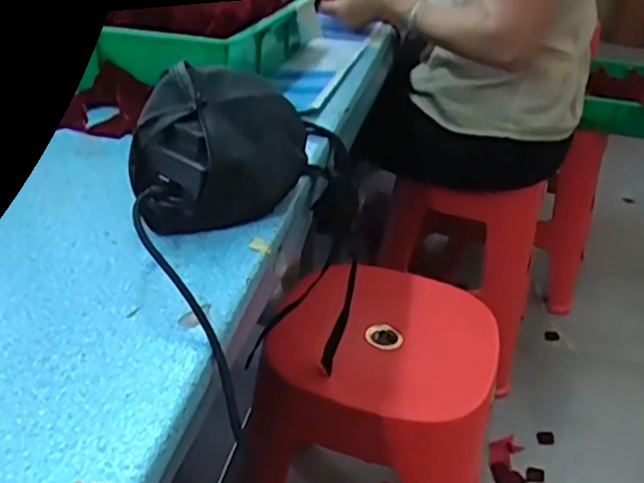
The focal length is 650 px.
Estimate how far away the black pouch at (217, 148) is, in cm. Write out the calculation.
Edge pixels: (129, 155), (306, 155)
Real span: about 15.4 cm
Apparent span = 306 - 129 = 177 px
Distance from the camera = focal length * real span / apparent span = 650 * 15.4 / 177 = 56.6 cm
